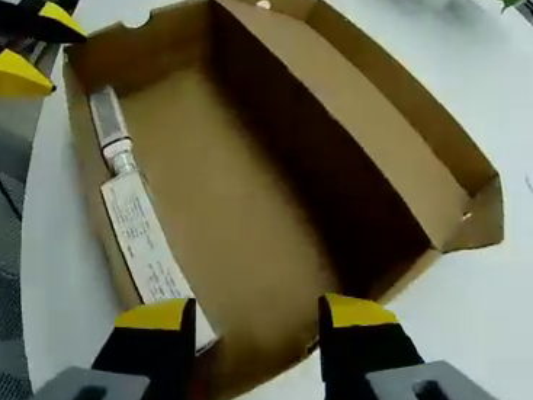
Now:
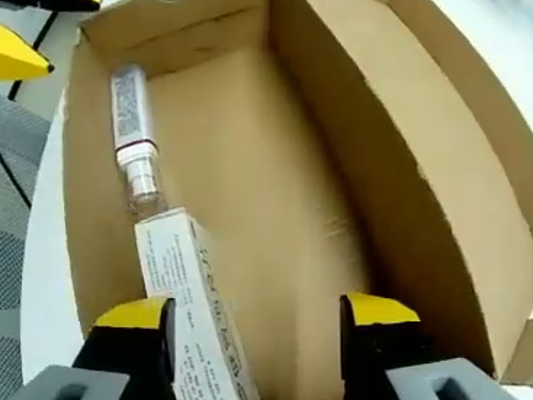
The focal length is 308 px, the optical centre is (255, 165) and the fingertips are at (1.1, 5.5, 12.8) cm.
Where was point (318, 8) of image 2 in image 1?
[253, 29]
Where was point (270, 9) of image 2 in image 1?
[214, 33]
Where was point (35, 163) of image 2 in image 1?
[20, 179]
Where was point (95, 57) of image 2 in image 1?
[77, 79]
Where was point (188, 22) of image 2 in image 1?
[150, 47]
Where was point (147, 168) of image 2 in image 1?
[130, 158]
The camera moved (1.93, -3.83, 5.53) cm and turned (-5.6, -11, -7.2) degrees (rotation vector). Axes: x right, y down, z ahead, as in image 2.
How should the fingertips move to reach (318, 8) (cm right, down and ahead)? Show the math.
In image 1: (253, 29)
Lens distortion: too large to triangulate
Estimated depth ≈ 16.7 cm
Right of the camera ≈ 3.9 cm
Down from the camera ≈ -9.6 cm
From the fingertips = (right, down, depth) - fingertips = (3.9, -9.6, 16.7) - (1.1, 5.5, 12.8) = (2.8, -15.1, 3.9) cm
Between the fingers? no
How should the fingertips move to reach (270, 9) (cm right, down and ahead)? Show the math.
In image 1: (214, 33)
Lens distortion: too large to triangulate
Estimated depth ≈ 23.3 cm
Right of the camera ≈ 1.3 cm
Down from the camera ≈ -13.0 cm
From the fingertips = (right, down, depth) - fingertips = (1.3, -13.0, 23.3) - (1.1, 5.5, 12.8) = (0.2, -18.5, 10.5) cm
Between the fingers? no
